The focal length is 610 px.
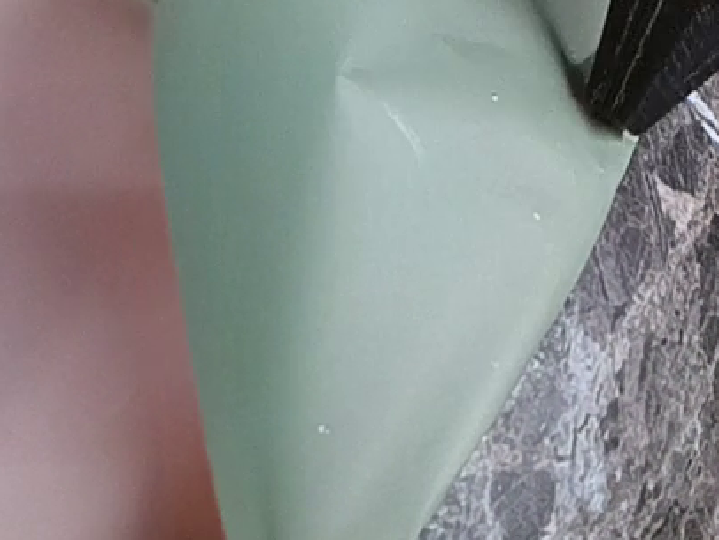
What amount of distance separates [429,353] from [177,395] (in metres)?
0.046

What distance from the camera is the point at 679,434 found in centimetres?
12.8

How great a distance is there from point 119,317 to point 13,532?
0.139 ft

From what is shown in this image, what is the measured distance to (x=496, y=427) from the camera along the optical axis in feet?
0.375

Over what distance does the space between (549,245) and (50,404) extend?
4.01 inches

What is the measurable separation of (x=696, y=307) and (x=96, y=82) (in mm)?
146

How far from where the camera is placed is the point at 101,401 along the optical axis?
93 mm

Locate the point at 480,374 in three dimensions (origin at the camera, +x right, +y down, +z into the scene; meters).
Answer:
(0.024, 0.020, 0.115)

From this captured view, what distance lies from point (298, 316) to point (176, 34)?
0.060m

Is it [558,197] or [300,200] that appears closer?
[300,200]

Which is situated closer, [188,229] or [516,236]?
[188,229]

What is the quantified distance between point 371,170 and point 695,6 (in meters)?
0.076

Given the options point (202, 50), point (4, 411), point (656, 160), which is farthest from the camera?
point (656, 160)

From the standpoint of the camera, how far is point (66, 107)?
0.101 m

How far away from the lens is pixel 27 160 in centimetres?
9.7

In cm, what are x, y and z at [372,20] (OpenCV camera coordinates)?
(0.4, -5.0, 11.6)

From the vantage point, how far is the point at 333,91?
11.1cm

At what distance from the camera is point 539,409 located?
11.8 centimetres

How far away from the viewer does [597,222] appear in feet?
0.433

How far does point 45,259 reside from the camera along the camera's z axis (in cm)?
9.5

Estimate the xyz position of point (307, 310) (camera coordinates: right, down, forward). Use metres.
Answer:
(-0.009, 0.007, 0.104)

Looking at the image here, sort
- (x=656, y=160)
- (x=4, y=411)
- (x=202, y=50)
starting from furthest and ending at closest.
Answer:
(x=656, y=160) > (x=202, y=50) > (x=4, y=411)

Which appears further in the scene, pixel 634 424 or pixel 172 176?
pixel 634 424
